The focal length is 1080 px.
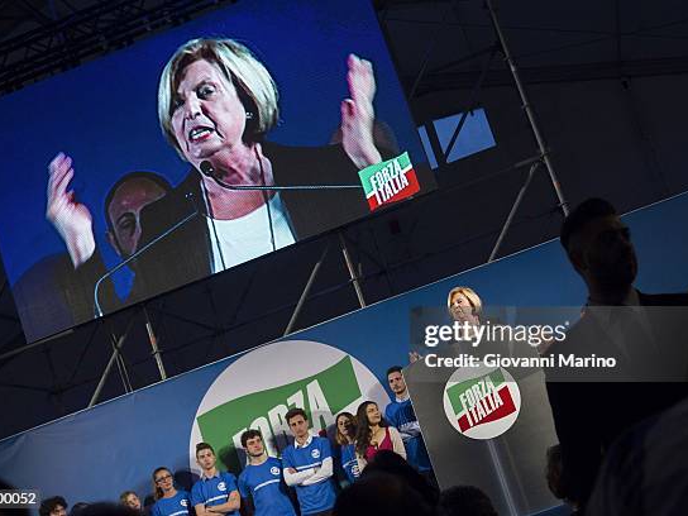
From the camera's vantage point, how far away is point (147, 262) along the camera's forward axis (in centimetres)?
1052

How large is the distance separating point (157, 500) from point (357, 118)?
3940mm

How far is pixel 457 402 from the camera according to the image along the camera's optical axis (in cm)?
868

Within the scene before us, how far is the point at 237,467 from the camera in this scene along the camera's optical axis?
364 inches

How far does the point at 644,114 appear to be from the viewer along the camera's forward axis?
56.9 feet

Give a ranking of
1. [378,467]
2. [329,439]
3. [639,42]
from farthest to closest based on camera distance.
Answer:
1. [639,42]
2. [329,439]
3. [378,467]

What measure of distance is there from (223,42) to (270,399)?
365cm

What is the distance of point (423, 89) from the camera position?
692 inches

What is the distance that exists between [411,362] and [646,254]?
7.11ft

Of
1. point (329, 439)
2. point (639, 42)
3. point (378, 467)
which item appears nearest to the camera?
point (378, 467)

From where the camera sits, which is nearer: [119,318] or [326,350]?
[326,350]

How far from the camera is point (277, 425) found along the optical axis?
30.4 feet

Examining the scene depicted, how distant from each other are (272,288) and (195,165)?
7.94 meters

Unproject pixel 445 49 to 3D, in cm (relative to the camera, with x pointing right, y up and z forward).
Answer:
(159, 325, 1694)

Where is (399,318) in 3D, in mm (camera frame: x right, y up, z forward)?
(471, -514, 9267)

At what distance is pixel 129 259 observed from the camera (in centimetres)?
1056

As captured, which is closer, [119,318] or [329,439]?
[329,439]

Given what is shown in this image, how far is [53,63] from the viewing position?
500 inches

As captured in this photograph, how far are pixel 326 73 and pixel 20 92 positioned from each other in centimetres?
319

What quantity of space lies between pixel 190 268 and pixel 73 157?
1.69 metres

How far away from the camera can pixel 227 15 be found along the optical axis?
10.7m

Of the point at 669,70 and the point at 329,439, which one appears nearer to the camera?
the point at 329,439

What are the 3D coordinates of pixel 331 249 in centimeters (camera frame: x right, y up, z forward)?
(-20, 13, 1775)
